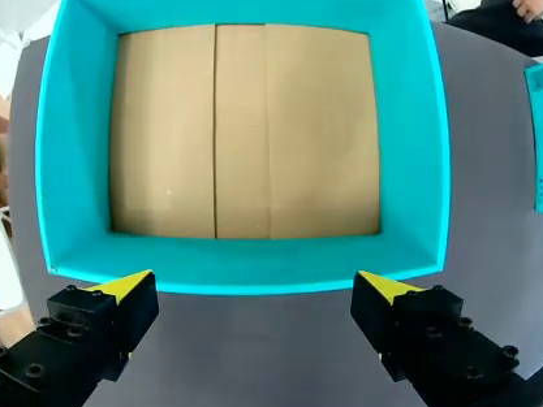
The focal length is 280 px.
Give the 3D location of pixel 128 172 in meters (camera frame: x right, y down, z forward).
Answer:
(-0.184, -0.037, 0.319)

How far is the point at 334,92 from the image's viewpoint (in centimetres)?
32.3

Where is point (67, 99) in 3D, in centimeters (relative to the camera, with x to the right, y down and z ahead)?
(-21.2, -10.2, 21.2)

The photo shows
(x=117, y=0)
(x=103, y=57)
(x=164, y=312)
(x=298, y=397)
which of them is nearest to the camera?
(x=117, y=0)

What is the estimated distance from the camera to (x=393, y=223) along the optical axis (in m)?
0.312

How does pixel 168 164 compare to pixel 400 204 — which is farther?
pixel 168 164

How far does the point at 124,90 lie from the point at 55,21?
0.476 feet

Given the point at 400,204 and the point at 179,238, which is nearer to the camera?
the point at 400,204

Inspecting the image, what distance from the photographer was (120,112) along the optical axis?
30.8cm

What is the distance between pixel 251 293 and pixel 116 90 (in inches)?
12.07

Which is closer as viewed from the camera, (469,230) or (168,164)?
(168,164)

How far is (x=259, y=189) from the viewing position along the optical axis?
33.2cm

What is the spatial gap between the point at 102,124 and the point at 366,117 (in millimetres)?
341

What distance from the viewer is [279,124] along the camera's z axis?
0.324 metres

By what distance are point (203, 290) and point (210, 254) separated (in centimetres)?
7.6

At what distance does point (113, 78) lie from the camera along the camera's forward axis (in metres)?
0.301

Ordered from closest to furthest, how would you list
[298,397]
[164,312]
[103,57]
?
1. [103,57]
2. [164,312]
3. [298,397]

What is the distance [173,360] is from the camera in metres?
0.362

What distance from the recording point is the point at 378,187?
34.3cm

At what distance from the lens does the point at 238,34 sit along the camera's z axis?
306mm

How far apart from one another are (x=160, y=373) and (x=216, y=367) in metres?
0.100

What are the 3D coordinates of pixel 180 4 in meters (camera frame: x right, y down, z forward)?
(-0.105, -0.229, 0.246)

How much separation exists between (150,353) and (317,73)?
0.475m
